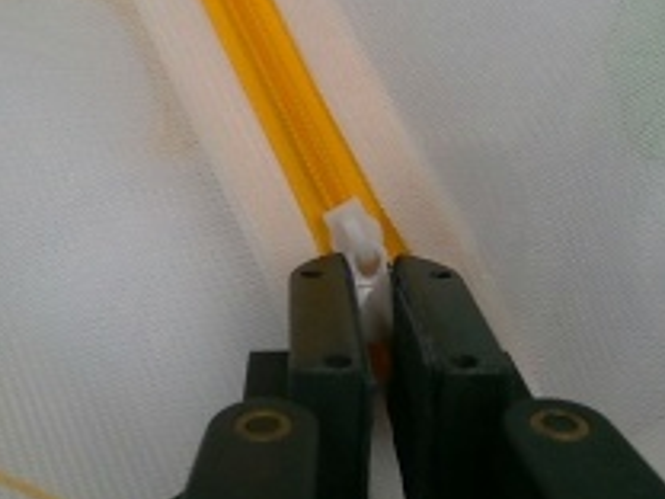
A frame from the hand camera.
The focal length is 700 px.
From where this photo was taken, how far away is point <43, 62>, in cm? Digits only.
11.8
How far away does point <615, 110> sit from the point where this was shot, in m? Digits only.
0.121
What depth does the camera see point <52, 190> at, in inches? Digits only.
4.6
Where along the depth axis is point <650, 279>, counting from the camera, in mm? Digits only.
117
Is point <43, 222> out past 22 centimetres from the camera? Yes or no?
No.
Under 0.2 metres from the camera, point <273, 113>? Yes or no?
Yes.
